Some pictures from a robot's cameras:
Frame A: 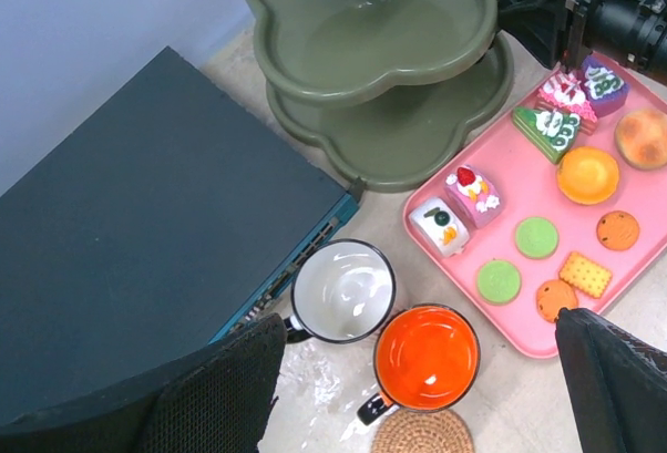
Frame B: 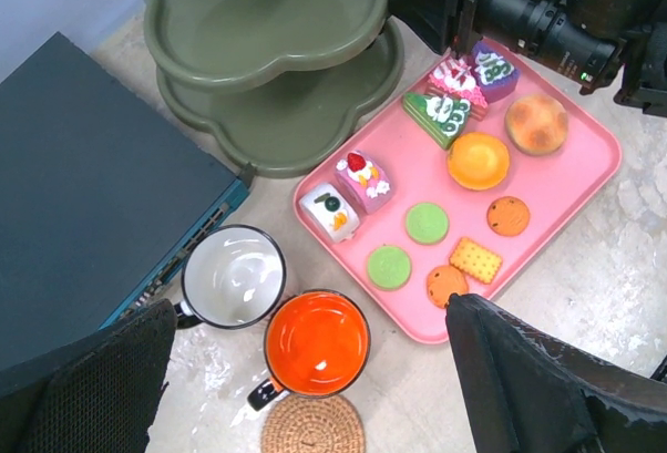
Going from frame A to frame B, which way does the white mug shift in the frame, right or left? left
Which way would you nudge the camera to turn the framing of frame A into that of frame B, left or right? right
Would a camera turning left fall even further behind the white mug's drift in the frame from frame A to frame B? no
